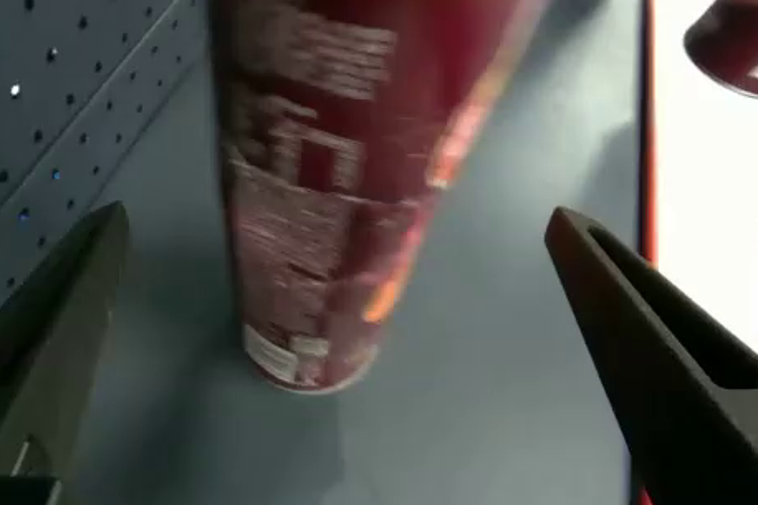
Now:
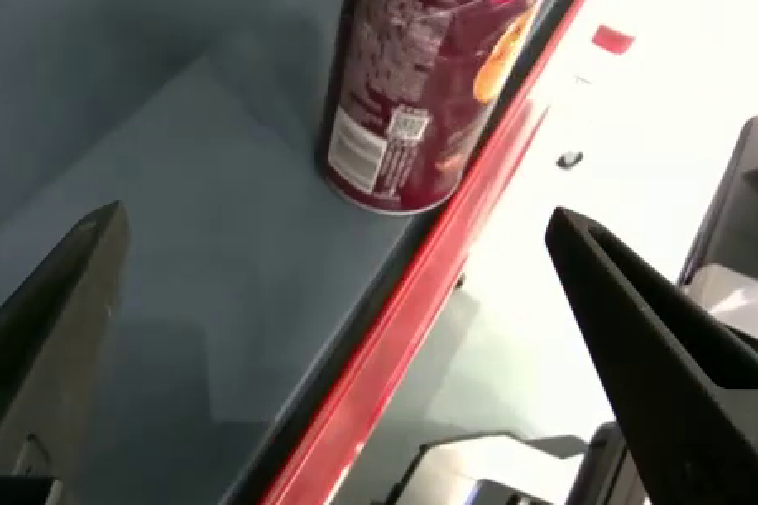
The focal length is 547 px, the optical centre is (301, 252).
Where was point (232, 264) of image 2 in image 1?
out of view
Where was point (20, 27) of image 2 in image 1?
[126, 373]
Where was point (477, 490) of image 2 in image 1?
out of view
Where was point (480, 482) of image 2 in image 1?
out of view
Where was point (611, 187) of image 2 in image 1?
hidden
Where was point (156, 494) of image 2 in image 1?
out of view
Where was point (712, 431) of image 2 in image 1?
on the gripper
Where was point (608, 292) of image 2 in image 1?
on the gripper
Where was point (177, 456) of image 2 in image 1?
out of view
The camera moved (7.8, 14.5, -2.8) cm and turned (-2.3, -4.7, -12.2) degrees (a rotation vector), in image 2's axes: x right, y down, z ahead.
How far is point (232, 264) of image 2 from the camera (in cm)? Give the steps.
Same point in image 1: out of view, so can't triangulate
Depth by eye ≈ 21.7 cm
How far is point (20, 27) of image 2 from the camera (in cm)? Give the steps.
Same point in image 1: (126, 373)
Lens distortion: small
Without the rotation = (126, 373) rotated by (2.3, 4.7, 12.2) degrees = (157, 314)
Parallax in y = 314 − 27 = 287 px
Pixels from centre = 314 − 252 = 62 px
Depth = (focal length × move down − pixels from centre × move ahead) ÷ parallax = (547 × 14.5 − 62 × (-2.8)) ÷ 287 = (7931.5 − (-173.6)) ÷ 287 = 8105.1 ÷ 287 = 28.2 cm
